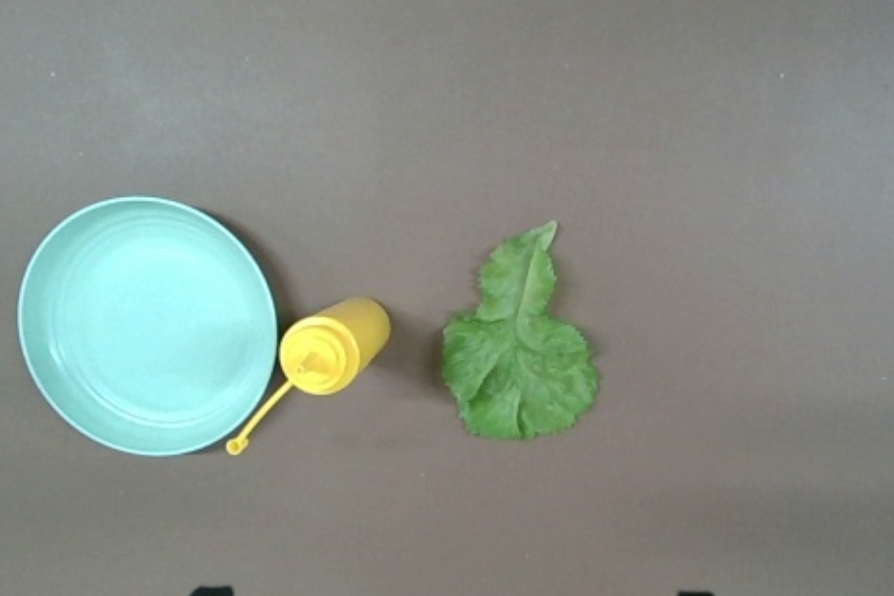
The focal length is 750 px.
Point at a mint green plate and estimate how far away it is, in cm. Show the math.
Position in the image: (148, 331)
Opposite edges: (52, 231), (241, 420)
Apparent size = sqrt((241 - 52)**2 + (420 - 231)**2) = 267 px
True size ~ 19.8 cm
Depth = focal length * true size / apparent size = 750 * 19.8 / 267 = 55.6 cm
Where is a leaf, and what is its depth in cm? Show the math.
Position in the image: (521, 376)
Opposite edges: (489, 262), (537, 433)
Apparent size = sqrt((537 - 489)**2 + (433 - 262)**2) = 178 px
True size ~ 13.8 cm
Depth = focal length * true size / apparent size = 750 * 13.8 / 178 = 58.1 cm
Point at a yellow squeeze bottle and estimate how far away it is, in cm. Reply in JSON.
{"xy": [327, 347], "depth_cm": 43.4}
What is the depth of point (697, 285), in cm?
57.6
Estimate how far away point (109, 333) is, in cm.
58.4
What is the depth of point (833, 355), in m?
0.581
